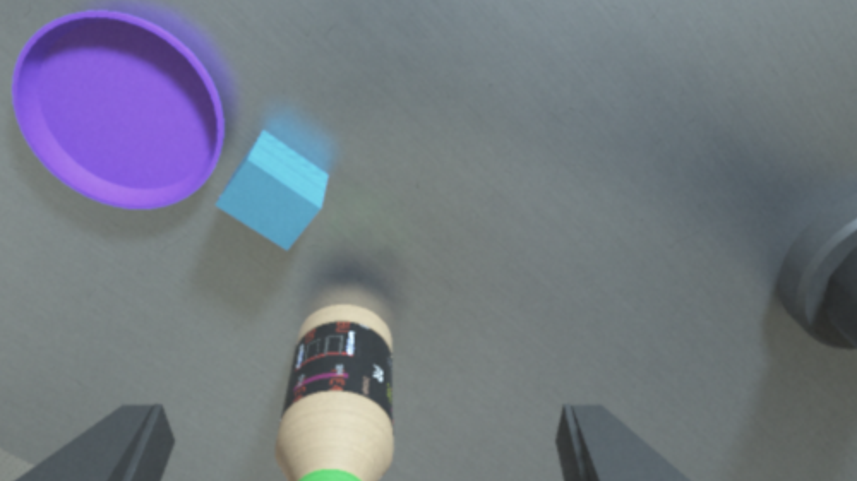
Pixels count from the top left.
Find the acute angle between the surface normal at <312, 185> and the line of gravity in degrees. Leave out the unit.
90
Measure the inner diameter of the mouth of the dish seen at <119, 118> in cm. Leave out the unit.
8.1
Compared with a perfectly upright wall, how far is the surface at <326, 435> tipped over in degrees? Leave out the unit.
30
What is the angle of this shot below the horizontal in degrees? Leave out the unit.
62
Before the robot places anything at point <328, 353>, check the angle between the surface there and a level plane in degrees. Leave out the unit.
90
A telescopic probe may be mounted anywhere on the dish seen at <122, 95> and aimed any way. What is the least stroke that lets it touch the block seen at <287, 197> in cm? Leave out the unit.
0.8
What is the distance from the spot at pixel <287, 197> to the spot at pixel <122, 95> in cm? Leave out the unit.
8.6
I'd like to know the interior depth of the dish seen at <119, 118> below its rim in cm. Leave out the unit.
1.0
